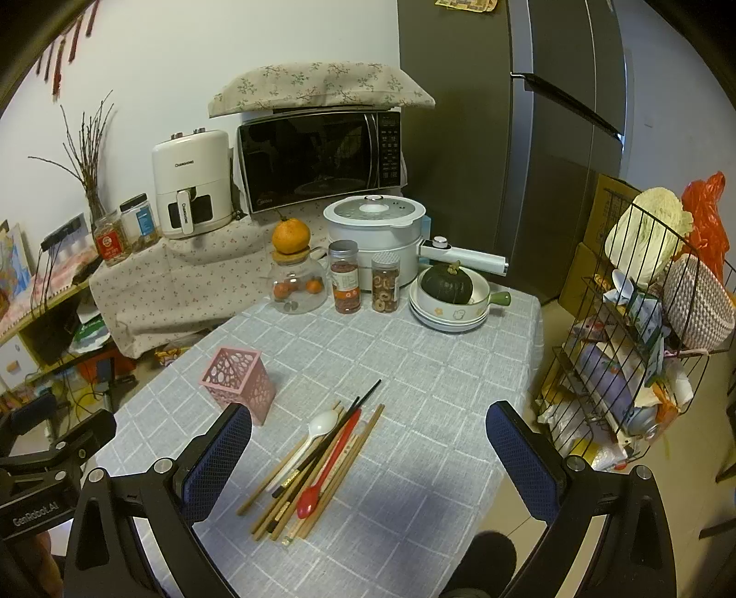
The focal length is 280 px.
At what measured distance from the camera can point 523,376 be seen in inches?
17.75

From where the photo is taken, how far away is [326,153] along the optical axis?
64.3 cm

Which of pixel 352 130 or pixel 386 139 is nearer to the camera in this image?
pixel 352 130

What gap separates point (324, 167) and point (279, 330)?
0.447 m

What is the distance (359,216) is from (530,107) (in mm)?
524

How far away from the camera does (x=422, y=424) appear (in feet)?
1.318

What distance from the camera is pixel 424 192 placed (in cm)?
95.5

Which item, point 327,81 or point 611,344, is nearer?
point 611,344

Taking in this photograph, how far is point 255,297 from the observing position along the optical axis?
79.3 cm

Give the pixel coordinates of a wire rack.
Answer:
(644, 350)

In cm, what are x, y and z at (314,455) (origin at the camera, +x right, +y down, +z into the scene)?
(-7.6, 18.1, 35.5)

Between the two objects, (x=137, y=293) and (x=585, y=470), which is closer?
(x=585, y=470)

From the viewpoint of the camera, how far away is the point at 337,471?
343 millimetres

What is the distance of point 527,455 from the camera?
0.073 metres

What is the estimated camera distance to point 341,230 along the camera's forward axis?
0.571 m

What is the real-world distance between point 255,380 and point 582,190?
44.14 inches

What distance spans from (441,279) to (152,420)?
0.606 m

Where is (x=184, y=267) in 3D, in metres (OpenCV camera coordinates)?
(-0.530, -0.162, 0.676)
